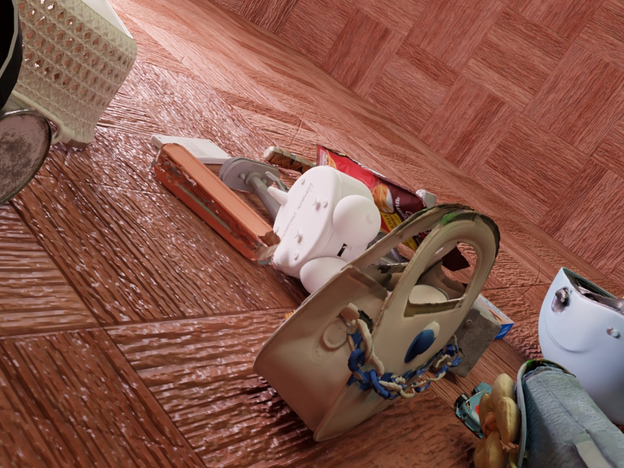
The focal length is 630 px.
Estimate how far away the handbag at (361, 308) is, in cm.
49.0
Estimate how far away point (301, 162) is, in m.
1.07
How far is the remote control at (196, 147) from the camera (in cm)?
86.1
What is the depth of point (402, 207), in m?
0.71
